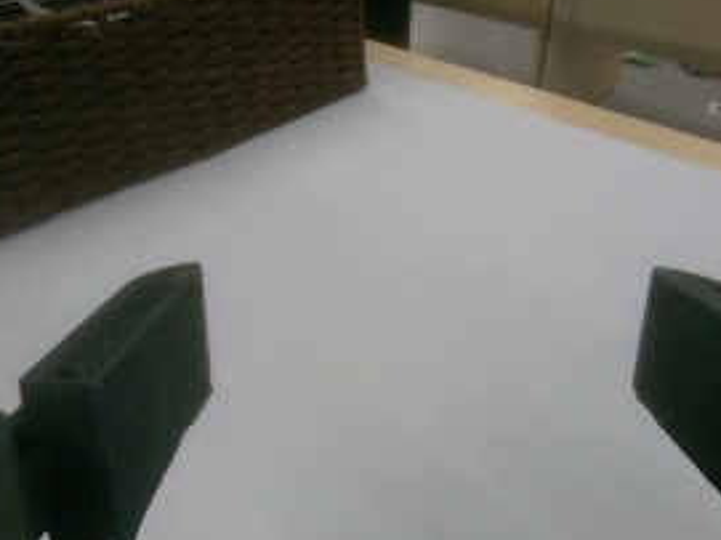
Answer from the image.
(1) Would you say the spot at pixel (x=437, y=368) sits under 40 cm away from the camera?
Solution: Yes
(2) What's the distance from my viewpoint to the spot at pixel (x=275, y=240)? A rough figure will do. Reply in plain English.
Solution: The spot at pixel (x=275, y=240) appears at a camera distance of 36 cm.
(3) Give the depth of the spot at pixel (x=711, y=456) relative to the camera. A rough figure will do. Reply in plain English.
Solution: Looking through the camera, the spot at pixel (x=711, y=456) is about 8 cm away.
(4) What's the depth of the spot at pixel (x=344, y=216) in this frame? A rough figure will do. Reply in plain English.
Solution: The spot at pixel (x=344, y=216) is at a depth of 37 cm.
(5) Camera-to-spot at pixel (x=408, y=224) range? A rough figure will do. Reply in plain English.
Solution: The distance from the camera to the spot at pixel (x=408, y=224) is 36 cm.
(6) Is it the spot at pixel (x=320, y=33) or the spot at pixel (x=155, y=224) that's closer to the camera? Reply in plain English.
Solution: Looking at the spot at pixel (x=320, y=33) and the spot at pixel (x=155, y=224), what sits nearer the lens is the spot at pixel (x=155, y=224).
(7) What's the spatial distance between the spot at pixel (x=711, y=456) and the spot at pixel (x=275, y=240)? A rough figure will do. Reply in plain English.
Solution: The distance separating the spot at pixel (x=711, y=456) and the spot at pixel (x=275, y=240) is roughly 29 cm.
